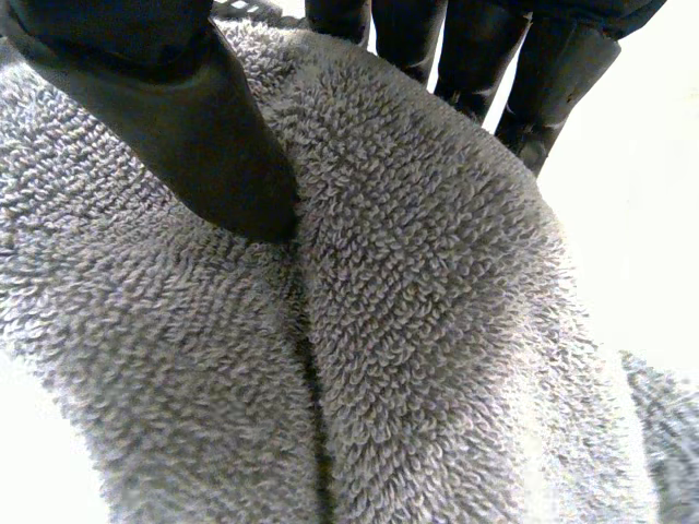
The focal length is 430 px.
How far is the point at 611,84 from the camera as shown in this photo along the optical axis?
0.608m

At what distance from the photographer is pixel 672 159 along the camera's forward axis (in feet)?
1.845

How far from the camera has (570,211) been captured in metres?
0.665

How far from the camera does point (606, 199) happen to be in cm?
62.4

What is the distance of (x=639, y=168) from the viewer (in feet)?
1.936

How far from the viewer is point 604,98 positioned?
616 millimetres

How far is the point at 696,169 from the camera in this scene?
1.787 feet

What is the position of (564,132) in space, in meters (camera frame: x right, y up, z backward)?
(0.339, 0.195, -0.662)

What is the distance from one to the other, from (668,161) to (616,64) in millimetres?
155

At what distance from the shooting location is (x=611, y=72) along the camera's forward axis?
1.990ft

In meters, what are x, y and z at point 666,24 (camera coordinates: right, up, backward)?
(0.418, 0.305, -0.556)

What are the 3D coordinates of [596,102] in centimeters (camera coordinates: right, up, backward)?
(36.7, 22.9, -62.3)

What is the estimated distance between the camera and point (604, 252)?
0.632m

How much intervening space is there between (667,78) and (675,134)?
0.248 feet

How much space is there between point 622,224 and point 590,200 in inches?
2.22
